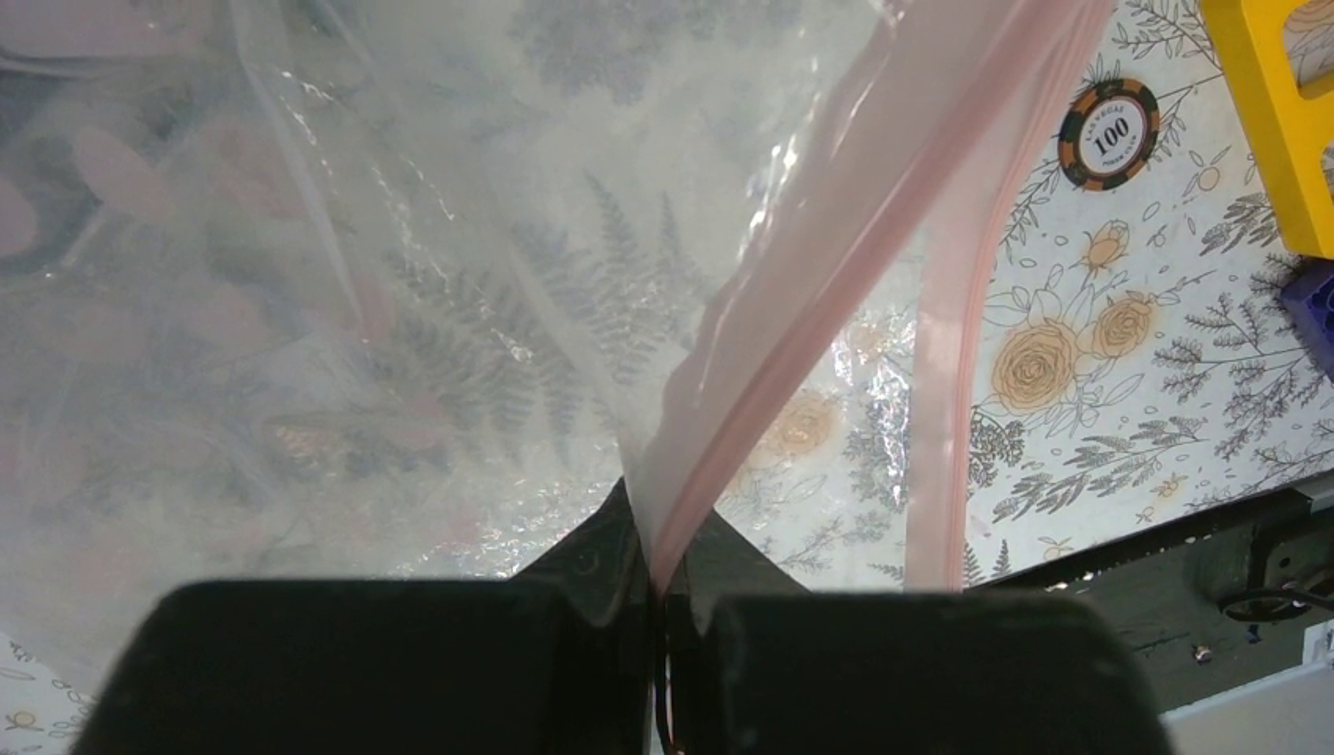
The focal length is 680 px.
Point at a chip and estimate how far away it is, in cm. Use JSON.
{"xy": [1109, 129], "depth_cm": 25.2}
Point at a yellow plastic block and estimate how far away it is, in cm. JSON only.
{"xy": [1286, 110], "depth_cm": 24.8}
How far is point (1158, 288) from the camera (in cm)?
28.2
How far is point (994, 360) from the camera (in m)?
0.282
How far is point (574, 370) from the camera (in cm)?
25.3
